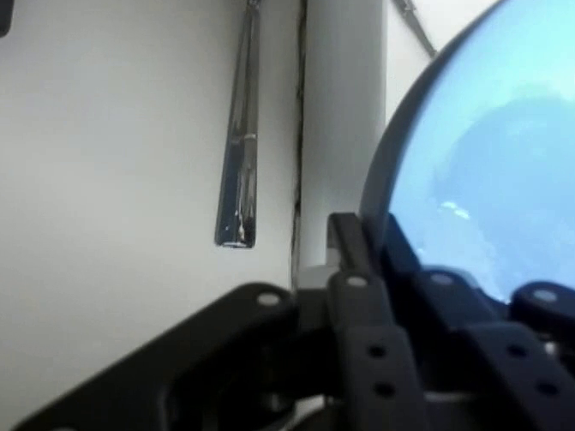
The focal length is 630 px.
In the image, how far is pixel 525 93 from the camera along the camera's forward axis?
0.598ft

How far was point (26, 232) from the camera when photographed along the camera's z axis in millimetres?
290

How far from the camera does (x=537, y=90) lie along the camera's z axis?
183 mm

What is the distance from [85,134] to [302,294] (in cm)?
20.1

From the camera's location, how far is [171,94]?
1.016 ft

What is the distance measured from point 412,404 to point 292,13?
0.27m

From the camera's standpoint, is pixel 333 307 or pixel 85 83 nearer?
pixel 333 307

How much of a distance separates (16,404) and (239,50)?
0.660 feet

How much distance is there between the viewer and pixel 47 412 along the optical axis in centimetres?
9.1

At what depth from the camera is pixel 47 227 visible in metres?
0.29

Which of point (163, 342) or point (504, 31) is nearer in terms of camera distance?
point (163, 342)

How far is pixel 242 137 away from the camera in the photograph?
318 millimetres

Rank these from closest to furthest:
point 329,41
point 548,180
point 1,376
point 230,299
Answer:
point 230,299, point 548,180, point 1,376, point 329,41

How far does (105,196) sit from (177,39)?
8.7 cm

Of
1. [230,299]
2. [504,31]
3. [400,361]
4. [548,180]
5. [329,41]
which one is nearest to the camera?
[400,361]

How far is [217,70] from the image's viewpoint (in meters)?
0.32

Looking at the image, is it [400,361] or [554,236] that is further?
[554,236]

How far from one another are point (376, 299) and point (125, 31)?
9.13 inches

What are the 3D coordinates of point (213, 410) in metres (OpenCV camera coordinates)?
(-0.013, 0.033, 0.108)

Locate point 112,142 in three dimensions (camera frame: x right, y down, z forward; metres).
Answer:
(-0.086, -0.036, 0.302)

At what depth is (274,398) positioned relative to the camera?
0.409 feet

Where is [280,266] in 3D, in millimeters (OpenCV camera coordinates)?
(-4, 25, 320)

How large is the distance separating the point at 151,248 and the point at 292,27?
137mm
